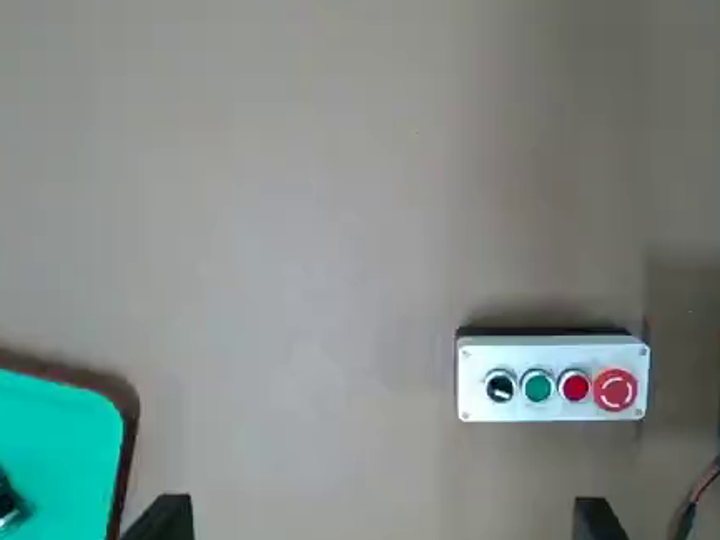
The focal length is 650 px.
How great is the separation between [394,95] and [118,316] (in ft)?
1.132

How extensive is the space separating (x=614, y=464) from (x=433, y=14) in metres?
0.475

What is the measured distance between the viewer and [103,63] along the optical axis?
62.2cm

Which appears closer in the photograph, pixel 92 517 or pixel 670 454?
pixel 670 454

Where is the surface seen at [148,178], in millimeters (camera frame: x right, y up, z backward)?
(-198, 86, -635)

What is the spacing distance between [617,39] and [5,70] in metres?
0.562

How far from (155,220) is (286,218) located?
127 mm

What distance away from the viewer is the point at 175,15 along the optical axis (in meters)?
0.609

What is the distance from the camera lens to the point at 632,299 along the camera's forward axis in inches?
23.85

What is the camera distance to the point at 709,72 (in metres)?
0.568

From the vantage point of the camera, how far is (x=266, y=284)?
64.0 centimetres

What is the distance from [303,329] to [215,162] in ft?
0.590

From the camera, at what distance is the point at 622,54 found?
0.574 meters

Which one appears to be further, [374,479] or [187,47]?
[374,479]

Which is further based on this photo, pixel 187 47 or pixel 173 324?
pixel 173 324

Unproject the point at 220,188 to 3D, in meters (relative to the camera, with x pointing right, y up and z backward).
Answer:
(-0.131, 0.076, -0.629)

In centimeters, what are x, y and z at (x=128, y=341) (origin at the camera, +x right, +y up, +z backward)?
(-22.8, -7.2, -66.2)

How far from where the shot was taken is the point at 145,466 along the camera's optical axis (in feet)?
2.237

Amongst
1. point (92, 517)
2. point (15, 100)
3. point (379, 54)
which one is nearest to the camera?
point (379, 54)

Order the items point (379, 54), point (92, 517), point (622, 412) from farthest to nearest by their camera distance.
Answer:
point (92, 517)
point (379, 54)
point (622, 412)

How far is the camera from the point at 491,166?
60.1 cm

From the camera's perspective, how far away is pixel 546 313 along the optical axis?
24.27 inches

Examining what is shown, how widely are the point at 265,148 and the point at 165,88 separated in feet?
0.345
